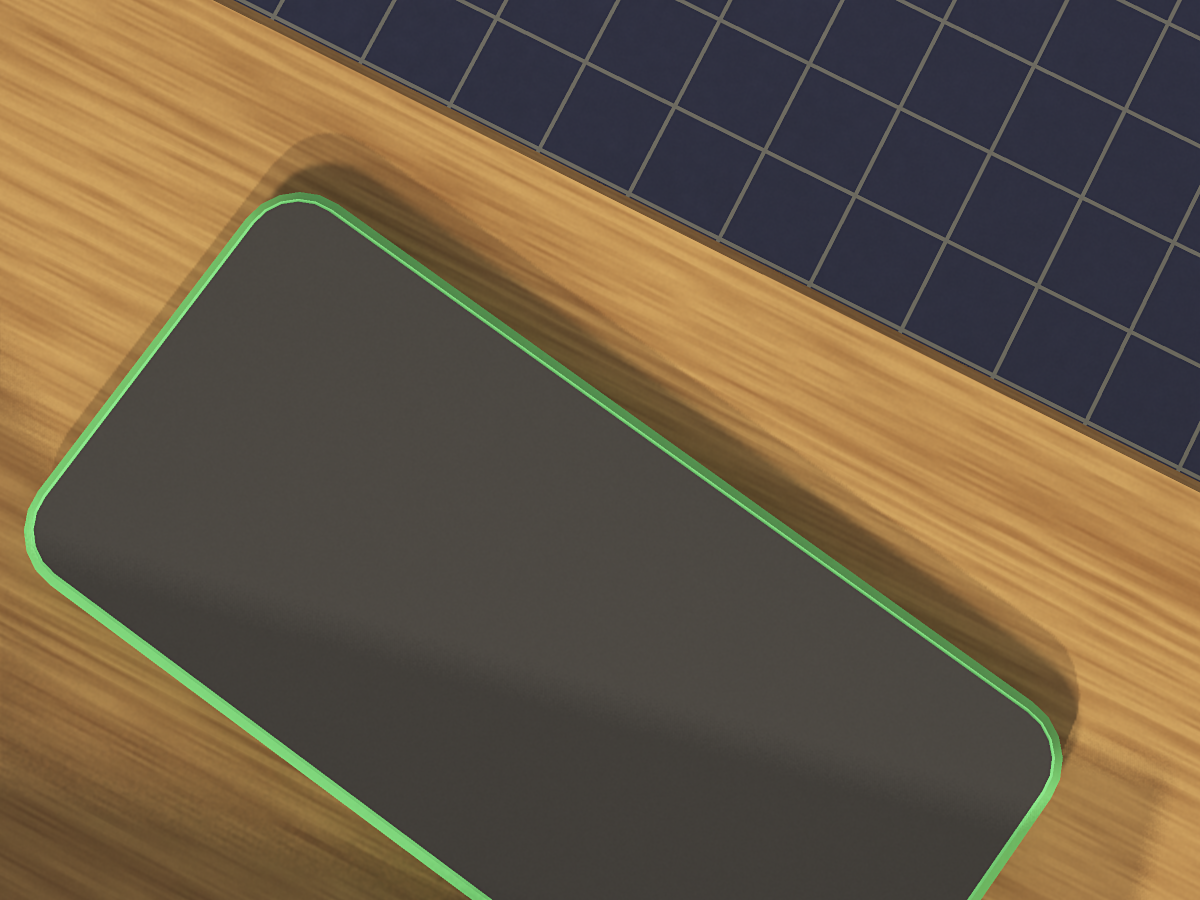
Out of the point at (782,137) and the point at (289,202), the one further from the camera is the point at (782,137).
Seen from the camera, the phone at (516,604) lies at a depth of 12.9 in.
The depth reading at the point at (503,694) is 12.8 in.
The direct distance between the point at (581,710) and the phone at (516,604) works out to 0.8 in.
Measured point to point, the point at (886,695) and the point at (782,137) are 32.5 in apart.
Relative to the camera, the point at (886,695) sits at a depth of 12.8 in.
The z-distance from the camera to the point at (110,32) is 13.7 in.
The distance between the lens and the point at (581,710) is 12.8 in.
